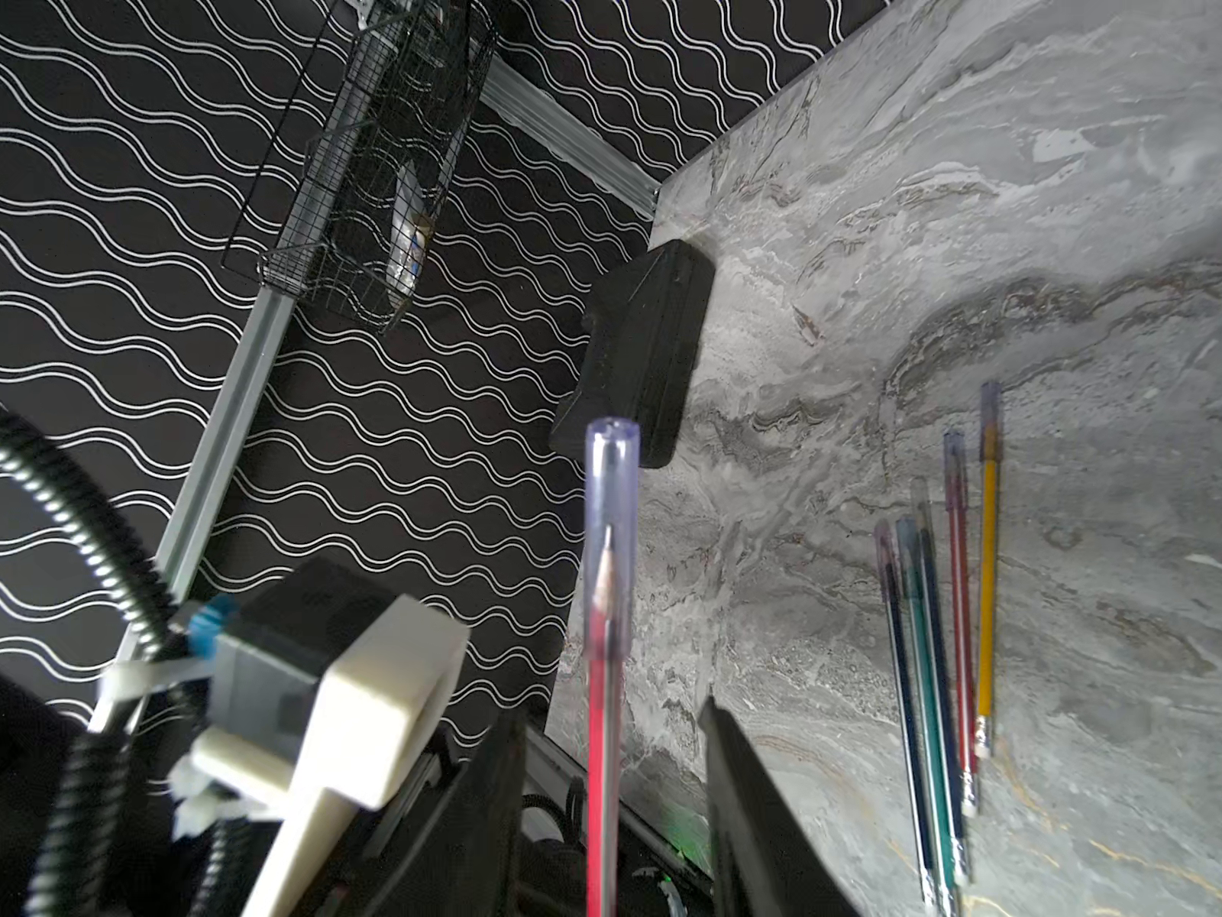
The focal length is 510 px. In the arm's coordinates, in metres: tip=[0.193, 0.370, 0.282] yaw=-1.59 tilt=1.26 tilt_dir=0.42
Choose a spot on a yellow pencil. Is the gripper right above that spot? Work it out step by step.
Yellow pencil: at (992, 387)
Where the gripper would land: (1105, 784)
Error right in the picture ≈ 0.026 m (as if seen from straight overhead; perspective puts the point's pixel left of the landing spot)
Error up in the picture ≈ 0.190 m
Picture right, in the arm's axes = (cos(yaw), sin(yaw)) = (cos(-1.59), sin(-1.59)) = (-0.019, -1.000)
Picture up, in the arm's axes = (-sin(yaw), cos(yaw)) = (1.000, -0.019)
Move = error right × picture right + error up × picture up = 0.026 × (-0.019, -1.000) + 0.190 × (1.000, -0.019) = (0.190, -0.030) m
Goal = tip + move = (0.193, 0.370) + (0.190, -0.030) = (0.383, 0.340) m
Distance to move = √(0.190² + (-0.030)²) = 0.192 m
Lined up (within 0.02 m)? 0.192 ≥ 0.02, so no
